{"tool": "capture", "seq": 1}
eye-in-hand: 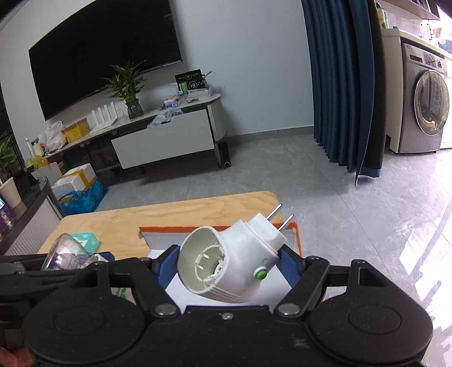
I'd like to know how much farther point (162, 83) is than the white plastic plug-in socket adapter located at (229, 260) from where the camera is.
Something like 122.7 cm.
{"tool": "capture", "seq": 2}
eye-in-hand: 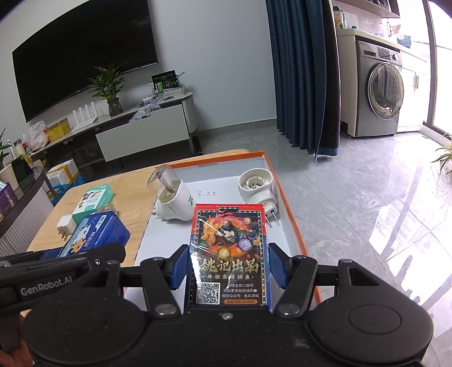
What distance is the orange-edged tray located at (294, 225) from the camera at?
Estimated at 24.5 cm.
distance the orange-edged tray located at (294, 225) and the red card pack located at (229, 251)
Estimated: 13.7 cm.
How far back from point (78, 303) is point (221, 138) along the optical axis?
Close to 165.7 cm.
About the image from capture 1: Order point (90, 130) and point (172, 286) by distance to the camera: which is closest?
Point (172, 286), by the look of it.
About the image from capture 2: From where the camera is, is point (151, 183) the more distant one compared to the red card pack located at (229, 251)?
Yes.
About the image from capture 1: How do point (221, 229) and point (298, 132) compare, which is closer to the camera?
It looks like point (221, 229) is nearer.
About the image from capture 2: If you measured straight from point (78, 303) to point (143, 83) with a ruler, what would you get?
approx 176.3 cm
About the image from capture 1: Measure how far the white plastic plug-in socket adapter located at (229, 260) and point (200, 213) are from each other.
Estimated: 28.4 cm.
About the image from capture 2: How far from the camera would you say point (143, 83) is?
Estimated at 140.4 cm.
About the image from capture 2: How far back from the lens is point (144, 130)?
I'd estimate 119.8 cm.
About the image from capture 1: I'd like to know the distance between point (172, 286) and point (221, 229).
It's about 10.1 cm.
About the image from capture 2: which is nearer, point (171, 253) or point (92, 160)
The nearer one is point (171, 253).
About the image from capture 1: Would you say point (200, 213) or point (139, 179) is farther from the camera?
I'd go with point (139, 179).
